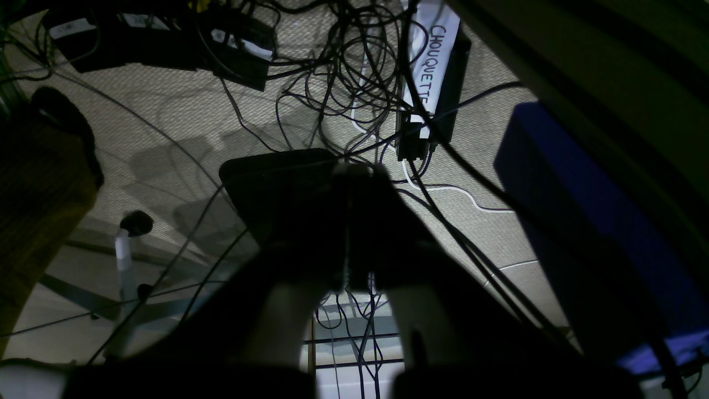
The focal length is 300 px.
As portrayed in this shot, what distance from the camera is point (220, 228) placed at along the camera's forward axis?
1054mm

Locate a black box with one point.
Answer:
[451,94]

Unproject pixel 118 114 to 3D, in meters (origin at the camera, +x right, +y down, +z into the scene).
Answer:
(-0.625, -0.227, 0.769)

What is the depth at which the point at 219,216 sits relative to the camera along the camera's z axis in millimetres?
1017

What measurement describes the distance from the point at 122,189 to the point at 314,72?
2.398 feet

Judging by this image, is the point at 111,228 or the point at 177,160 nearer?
the point at 177,160

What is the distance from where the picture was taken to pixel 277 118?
0.79 metres

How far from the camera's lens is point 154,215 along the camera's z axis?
1014mm

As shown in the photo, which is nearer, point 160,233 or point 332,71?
point 332,71

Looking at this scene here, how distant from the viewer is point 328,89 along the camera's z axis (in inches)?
29.06

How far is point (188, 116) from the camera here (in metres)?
0.78

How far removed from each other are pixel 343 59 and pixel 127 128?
607mm

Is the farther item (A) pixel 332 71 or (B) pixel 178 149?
(B) pixel 178 149

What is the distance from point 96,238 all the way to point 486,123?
1.37m

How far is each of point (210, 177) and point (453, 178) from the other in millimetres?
746

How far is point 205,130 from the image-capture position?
80.5cm

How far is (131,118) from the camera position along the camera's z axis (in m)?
0.78

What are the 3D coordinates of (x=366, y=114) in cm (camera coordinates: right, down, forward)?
(1.7, -22.8, 77.8)
